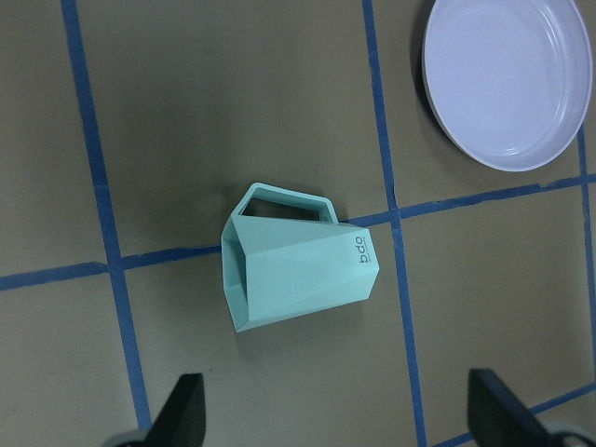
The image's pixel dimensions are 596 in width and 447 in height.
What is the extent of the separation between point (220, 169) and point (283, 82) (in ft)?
0.298

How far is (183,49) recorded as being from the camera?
0.335 m

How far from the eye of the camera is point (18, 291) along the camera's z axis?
306 mm

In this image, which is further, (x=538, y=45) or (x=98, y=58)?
(x=538, y=45)

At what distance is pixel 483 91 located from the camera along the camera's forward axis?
0.420m

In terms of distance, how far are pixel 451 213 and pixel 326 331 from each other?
168 millimetres

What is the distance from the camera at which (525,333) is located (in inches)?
18.19

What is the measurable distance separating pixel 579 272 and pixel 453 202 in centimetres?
18.9

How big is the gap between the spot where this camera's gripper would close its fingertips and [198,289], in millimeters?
210

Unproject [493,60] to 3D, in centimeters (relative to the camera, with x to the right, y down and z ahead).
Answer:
(18.8, -16.1, 42.2)

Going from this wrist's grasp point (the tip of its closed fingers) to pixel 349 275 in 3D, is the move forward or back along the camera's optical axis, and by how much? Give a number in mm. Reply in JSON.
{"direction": "forward", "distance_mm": 157}

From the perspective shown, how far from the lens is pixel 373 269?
32.8cm

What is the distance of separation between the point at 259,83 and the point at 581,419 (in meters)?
0.515

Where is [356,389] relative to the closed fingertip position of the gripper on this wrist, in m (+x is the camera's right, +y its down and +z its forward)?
(0.039, 0.095, 0.239)

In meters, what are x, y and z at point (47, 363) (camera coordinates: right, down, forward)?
(-0.184, 0.101, 0.314)

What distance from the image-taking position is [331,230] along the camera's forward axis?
32.6 centimetres

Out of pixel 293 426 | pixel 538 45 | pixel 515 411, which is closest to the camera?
pixel 515 411

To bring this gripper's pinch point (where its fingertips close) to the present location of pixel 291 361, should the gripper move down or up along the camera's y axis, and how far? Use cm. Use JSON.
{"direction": "down", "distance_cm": 6.2}

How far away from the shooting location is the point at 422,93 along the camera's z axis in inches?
15.96

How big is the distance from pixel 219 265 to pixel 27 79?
0.627 feet

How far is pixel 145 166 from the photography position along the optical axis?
33.0 cm

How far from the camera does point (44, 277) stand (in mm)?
311

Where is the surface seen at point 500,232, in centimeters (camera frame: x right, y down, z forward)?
(20.6, 0.7, 44.4)

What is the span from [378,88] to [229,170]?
0.511 feet

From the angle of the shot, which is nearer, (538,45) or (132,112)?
(132,112)

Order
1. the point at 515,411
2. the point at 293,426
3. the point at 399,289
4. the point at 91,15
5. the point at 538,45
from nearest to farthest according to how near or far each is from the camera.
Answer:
the point at 515,411 → the point at 91,15 → the point at 293,426 → the point at 399,289 → the point at 538,45

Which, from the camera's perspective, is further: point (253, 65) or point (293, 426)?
point (293, 426)
